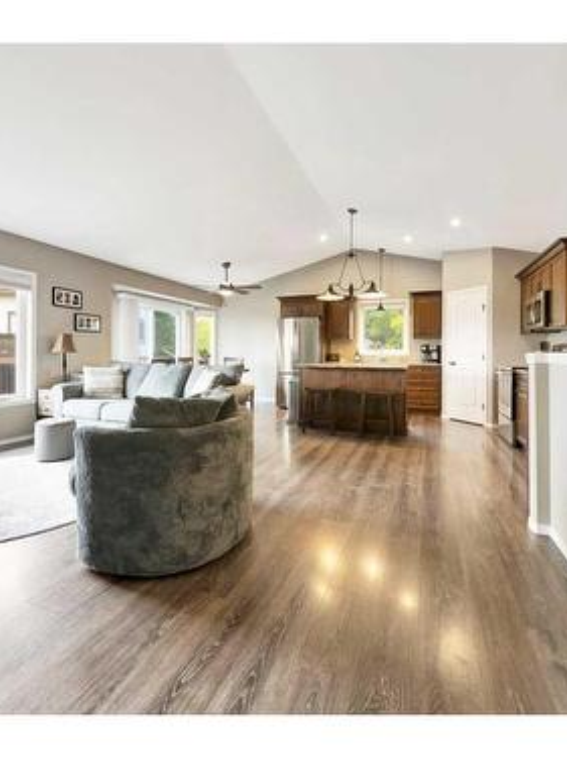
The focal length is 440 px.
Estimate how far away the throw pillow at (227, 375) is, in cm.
487.3
